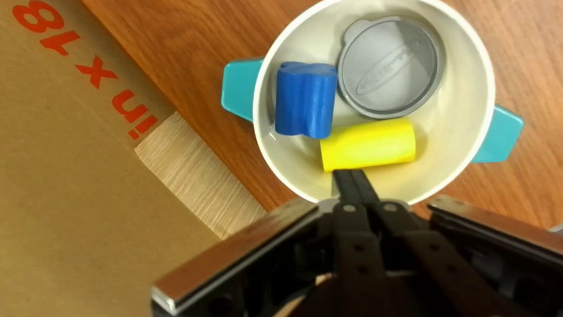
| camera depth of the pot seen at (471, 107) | 19.7 centimeters |
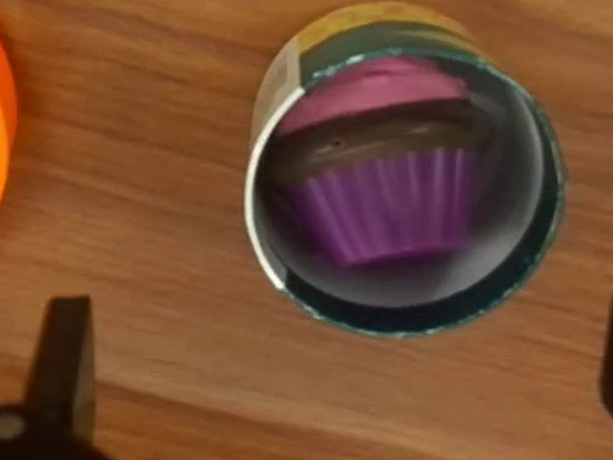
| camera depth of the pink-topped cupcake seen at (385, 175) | 20.8 centimeters |
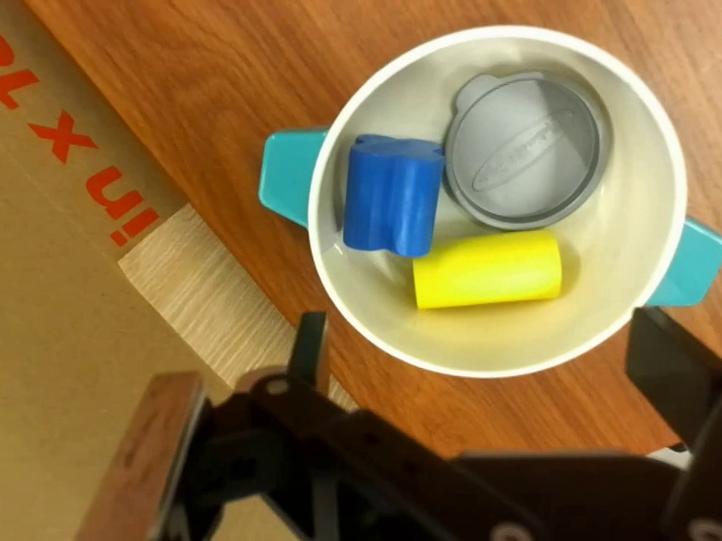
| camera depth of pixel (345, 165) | 22.0 centimeters |
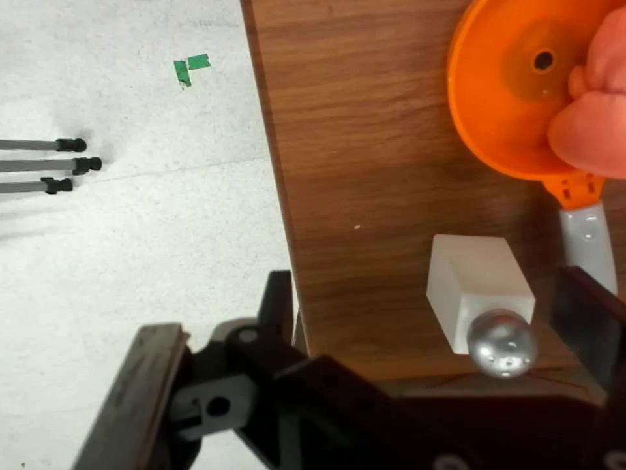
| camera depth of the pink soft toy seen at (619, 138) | 16.9 centimeters |
